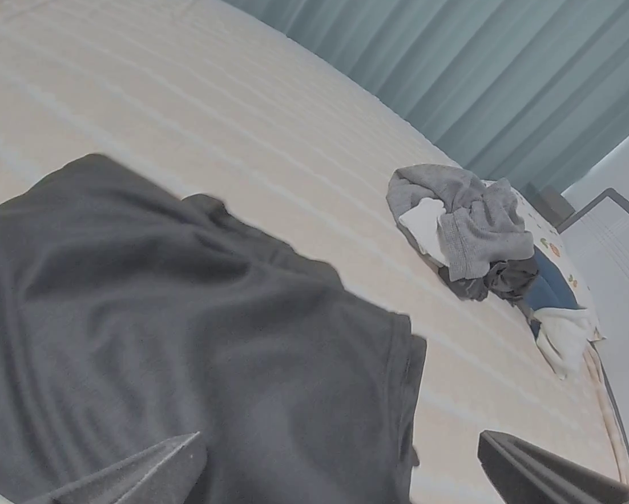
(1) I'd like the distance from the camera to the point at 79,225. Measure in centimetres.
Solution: 13.5
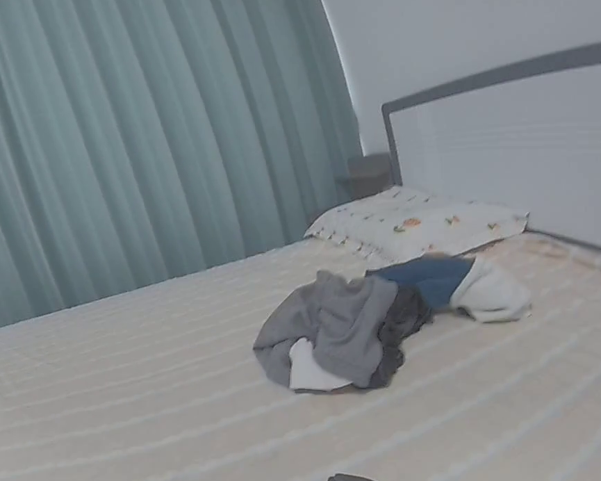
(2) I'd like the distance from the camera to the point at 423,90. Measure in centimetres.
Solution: 134.0
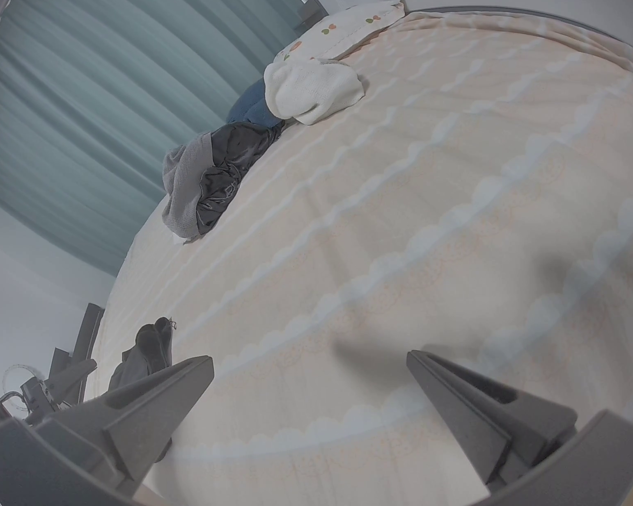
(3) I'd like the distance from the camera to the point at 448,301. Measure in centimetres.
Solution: 10.6
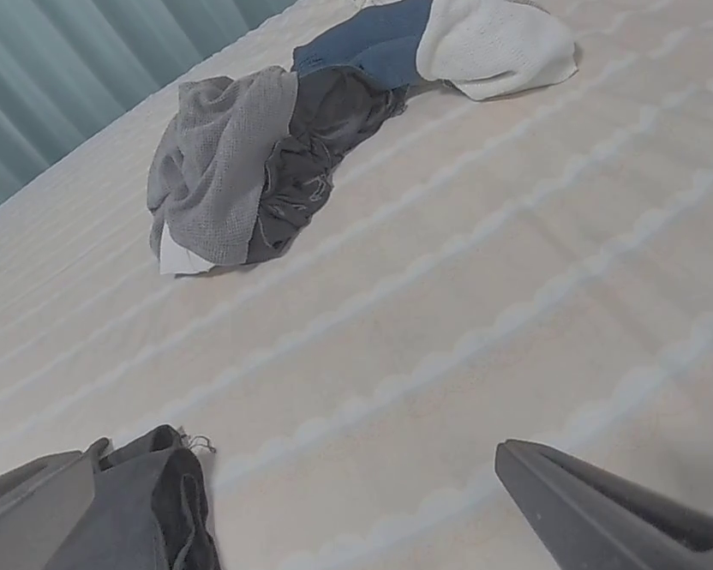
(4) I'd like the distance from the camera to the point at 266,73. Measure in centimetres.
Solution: 39.5
